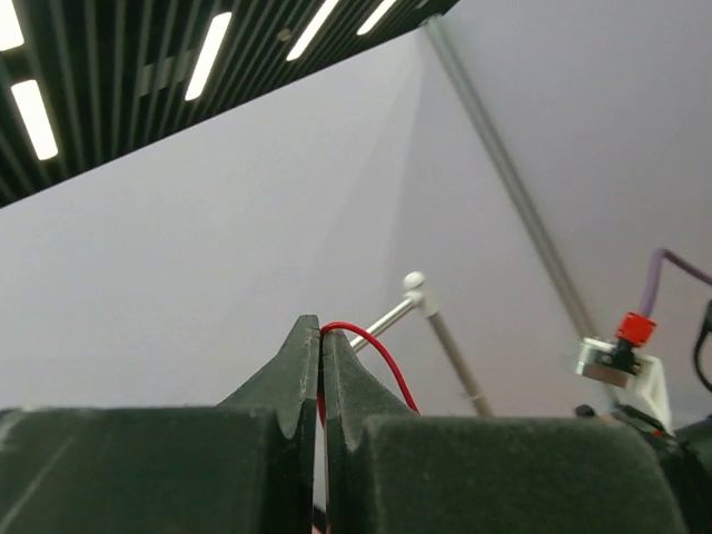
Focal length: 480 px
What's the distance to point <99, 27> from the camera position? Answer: Its depth is about 7.5ft.
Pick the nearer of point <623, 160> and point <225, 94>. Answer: The closer one is point <623, 160>.
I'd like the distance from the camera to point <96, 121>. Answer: Roughly 10.0ft.
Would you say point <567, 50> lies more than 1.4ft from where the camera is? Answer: yes
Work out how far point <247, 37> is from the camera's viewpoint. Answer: 10.7ft.
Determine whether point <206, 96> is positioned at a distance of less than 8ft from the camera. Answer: no
